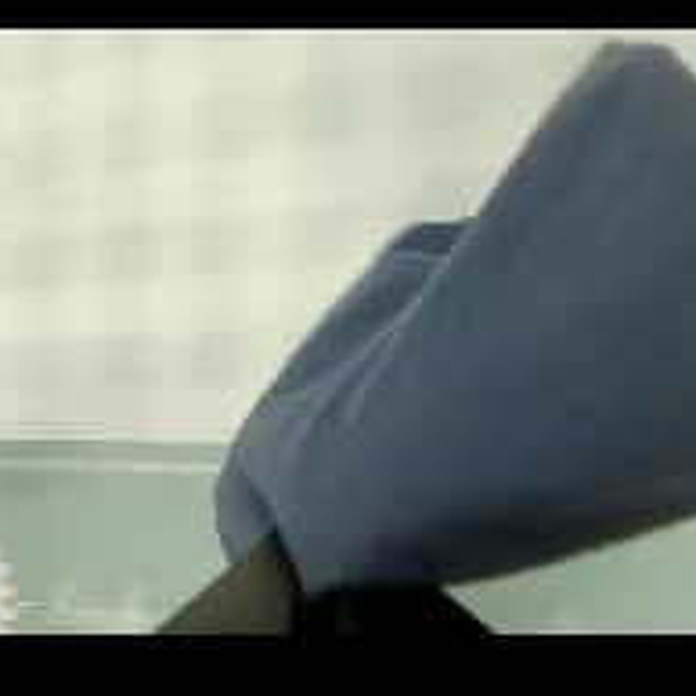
Tell me the distance from the viewpoint to the surface at 492,95. (in mm) Just the number. 500
Please verify whether the lens is less than 1000 mm from the surface at 265,106. Yes
is the camera less than 1000 mm away from the surface at 95,207 Yes
In this picture, how far from the camera is the surface at 340,63 (mm)? Just the number. 538
I'd like the distance from the camera to the surface at 142,81. (in mm) Just the number. 601
What's the distance to the surface at 189,582 from the camera position (mm)? Just the number. 608
